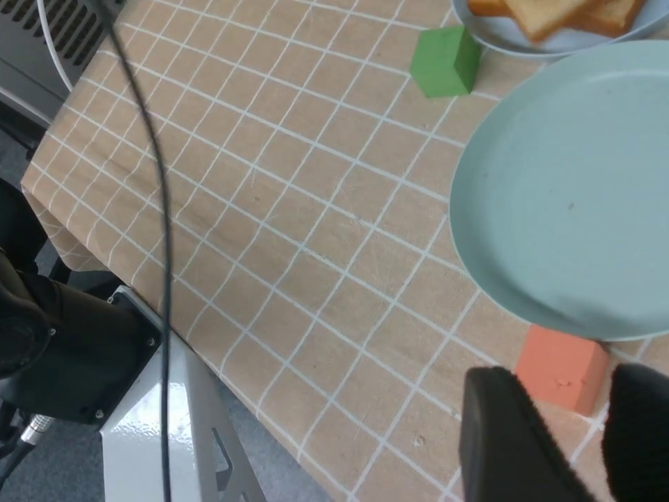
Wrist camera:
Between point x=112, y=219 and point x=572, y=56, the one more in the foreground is point x=572, y=56.
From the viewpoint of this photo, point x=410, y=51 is twenty inches away.
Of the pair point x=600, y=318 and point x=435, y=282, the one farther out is point x=435, y=282.
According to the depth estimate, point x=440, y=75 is eighteen inches from the camera.
